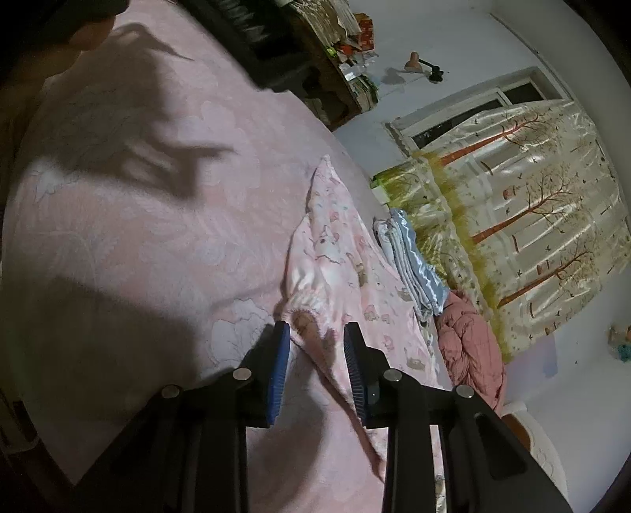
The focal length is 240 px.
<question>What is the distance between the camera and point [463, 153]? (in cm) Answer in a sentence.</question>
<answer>Measured from the camera, point [463, 153] is 109.0 cm away.</answer>
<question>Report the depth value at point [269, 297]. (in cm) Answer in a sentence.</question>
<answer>From the look of it, point [269, 297] is 13.1 cm from the camera.</answer>
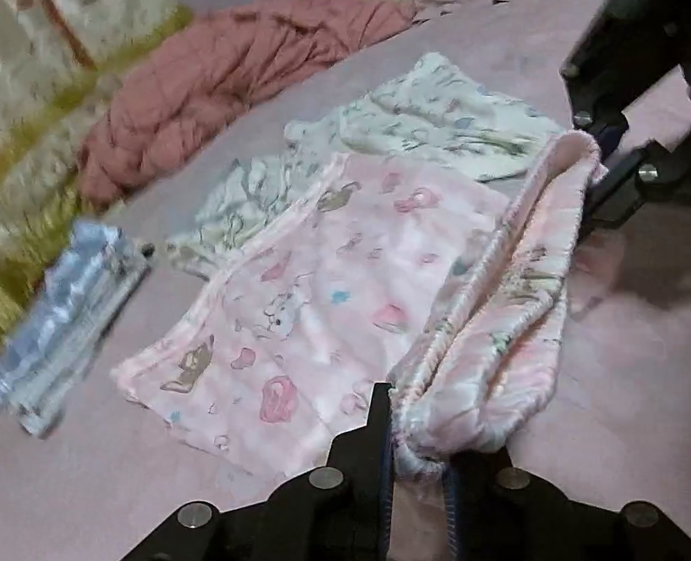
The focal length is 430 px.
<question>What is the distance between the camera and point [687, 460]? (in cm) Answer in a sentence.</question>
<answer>Measured from the camera, point [687, 460] is 10.9 cm away.</answer>
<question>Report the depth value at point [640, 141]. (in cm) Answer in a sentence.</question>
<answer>From the look of it, point [640, 141] is 23.3 cm from the camera.</answer>
